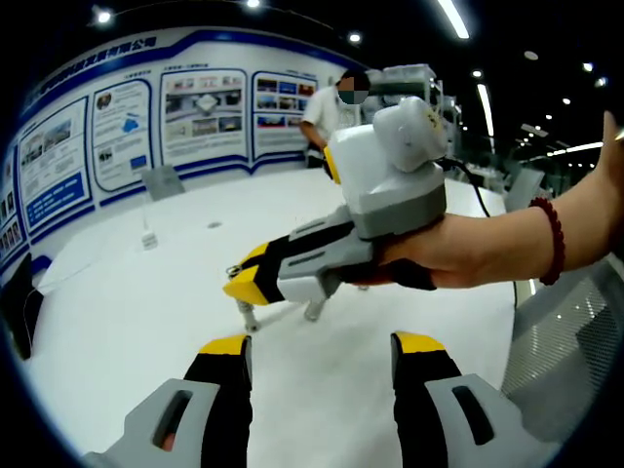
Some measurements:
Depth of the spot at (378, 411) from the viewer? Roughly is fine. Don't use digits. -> Twelve centimetres
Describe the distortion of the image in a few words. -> Strong fisheye distortion with dark corners.
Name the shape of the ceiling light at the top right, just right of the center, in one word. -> Linear
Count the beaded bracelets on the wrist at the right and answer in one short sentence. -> There is one beaded bracelet.
